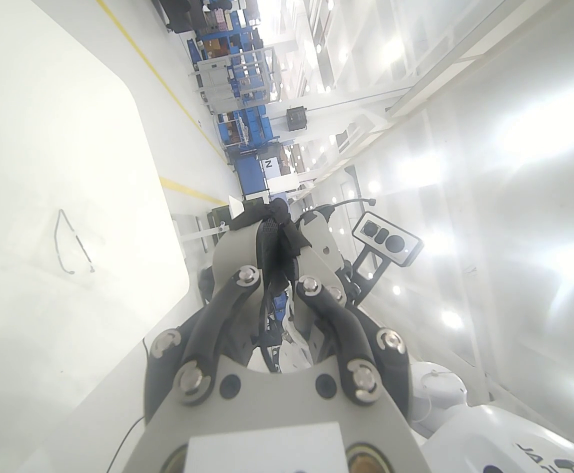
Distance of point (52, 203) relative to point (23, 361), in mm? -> 199 millimetres.
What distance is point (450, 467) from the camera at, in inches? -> 12.8 inches.
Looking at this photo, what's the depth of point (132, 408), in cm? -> 119.0 centimetres.
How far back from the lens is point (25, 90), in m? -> 0.302 metres.
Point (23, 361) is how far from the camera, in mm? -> 238 millimetres.
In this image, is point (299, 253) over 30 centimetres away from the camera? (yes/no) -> No.
